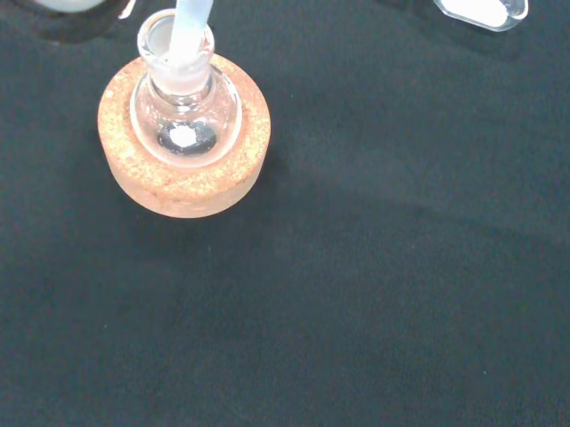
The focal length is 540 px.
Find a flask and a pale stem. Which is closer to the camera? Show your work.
Flask: at (185, 110), depth: about 23.3 cm
Pale stem: at (191, 27), depth: about 18.9 cm
Comparison: 18.9 < 23.3
Closer to the camera: pale stem
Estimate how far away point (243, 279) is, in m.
0.26
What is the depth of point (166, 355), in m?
0.24
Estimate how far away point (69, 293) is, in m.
0.24
